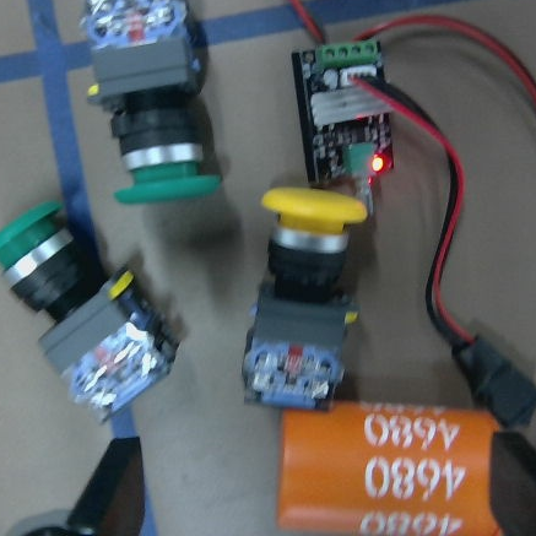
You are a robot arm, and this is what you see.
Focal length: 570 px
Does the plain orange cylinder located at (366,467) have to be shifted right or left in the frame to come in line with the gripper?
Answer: Left.
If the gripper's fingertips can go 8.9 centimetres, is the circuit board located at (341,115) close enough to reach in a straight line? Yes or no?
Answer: No.
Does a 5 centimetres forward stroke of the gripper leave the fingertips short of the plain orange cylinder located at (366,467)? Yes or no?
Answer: No.
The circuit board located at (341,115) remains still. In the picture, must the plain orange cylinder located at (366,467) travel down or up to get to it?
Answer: Up.
